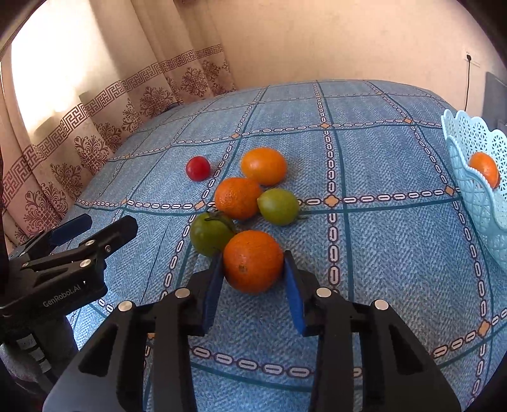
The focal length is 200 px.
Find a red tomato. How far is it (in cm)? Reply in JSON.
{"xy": [198, 166], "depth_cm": 20.9}
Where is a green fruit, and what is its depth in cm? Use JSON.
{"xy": [279, 206], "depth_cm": 13.7}
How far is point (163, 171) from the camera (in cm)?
25.3
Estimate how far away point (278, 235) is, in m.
0.15
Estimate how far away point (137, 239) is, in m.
0.18
